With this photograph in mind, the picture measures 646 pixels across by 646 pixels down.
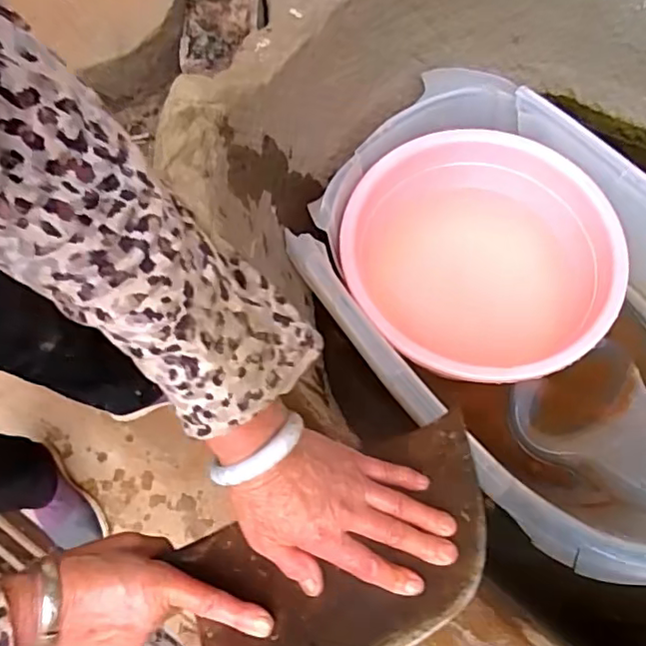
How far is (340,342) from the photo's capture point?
100.2 cm

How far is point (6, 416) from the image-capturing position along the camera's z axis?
3.819 ft

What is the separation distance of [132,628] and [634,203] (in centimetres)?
79.2

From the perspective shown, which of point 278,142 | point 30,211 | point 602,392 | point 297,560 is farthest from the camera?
point 602,392

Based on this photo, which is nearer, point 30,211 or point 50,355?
point 30,211

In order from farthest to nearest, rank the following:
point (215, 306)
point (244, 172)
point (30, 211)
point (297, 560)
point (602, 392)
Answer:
point (602, 392), point (244, 172), point (297, 560), point (215, 306), point (30, 211)

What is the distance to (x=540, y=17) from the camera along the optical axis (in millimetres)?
871

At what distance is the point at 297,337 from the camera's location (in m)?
0.387

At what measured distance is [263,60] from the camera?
0.751 meters

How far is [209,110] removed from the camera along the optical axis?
2.069ft

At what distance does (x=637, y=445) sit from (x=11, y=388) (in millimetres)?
1083

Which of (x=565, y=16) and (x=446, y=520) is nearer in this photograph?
(x=446, y=520)

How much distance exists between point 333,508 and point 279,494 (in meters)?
0.037

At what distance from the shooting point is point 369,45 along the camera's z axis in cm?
85.3

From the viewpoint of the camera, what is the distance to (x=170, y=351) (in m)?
0.328

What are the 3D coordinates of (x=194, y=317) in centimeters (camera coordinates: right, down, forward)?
(-6.8, -0.1, 32.5)

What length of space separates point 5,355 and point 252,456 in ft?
1.747

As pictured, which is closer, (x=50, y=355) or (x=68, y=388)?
(x=50, y=355)

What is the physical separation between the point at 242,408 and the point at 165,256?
0.102 meters

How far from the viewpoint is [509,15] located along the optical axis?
87.3 cm

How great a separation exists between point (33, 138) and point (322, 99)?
24.70 inches

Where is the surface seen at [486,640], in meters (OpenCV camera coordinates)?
(0.111, 0.216, 0.369)

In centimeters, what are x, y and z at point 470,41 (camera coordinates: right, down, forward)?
(22.2, -40.9, 90.8)
